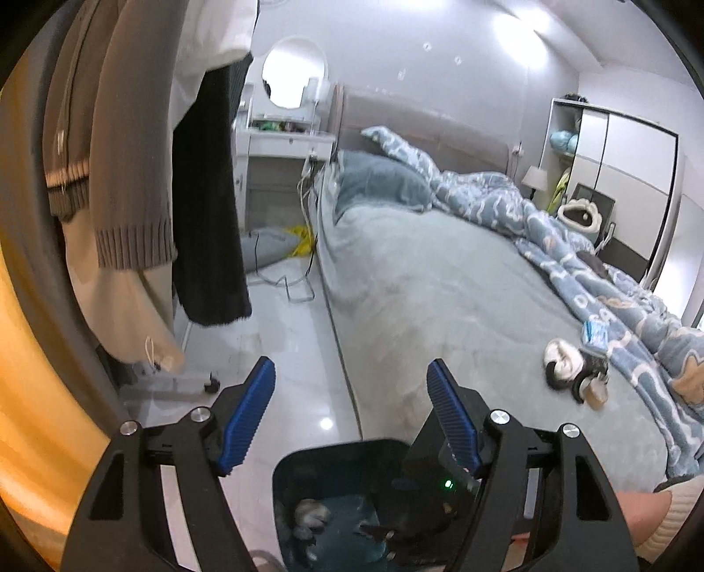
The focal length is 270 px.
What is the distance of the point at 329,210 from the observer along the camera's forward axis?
1110 millimetres

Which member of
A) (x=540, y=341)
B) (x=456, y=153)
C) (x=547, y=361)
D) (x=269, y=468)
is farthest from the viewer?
(x=456, y=153)

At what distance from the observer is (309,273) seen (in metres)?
1.326

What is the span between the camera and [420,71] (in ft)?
4.720

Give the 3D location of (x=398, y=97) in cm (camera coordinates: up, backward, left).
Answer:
(133.6, -149.9, -33.3)

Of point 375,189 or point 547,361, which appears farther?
point 375,189

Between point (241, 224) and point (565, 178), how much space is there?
291.1cm

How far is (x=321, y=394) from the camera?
74.5cm

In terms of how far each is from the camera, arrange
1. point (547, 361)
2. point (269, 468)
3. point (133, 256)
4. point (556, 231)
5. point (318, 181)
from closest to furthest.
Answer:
1. point (133, 256)
2. point (547, 361)
3. point (269, 468)
4. point (556, 231)
5. point (318, 181)

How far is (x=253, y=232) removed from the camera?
138.6 cm

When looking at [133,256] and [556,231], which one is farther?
[556,231]

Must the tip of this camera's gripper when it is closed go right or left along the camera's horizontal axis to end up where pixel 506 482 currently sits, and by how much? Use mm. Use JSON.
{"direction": "right", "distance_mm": 39}

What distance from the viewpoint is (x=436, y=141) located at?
1617mm

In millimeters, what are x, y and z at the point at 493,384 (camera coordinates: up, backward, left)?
(-118, -294, -182)

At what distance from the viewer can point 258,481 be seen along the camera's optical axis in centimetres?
48.3

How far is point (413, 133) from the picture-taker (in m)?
1.561

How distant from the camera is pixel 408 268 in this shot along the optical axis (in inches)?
21.97

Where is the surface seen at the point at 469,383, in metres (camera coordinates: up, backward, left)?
(-0.118, -0.311, -0.154)

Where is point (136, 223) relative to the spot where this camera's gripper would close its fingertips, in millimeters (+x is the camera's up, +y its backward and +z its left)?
(97, -54, 196)

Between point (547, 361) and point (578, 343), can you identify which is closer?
point (547, 361)

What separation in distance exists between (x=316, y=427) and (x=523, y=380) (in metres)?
0.536

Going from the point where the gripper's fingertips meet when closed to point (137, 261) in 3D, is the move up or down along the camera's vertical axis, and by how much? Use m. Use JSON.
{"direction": "up", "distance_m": 0.063}

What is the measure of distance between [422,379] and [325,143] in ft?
4.654

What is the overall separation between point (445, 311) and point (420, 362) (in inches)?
3.83

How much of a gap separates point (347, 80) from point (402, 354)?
180.7cm

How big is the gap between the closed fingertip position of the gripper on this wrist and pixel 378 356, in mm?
398

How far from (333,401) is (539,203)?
2700 millimetres
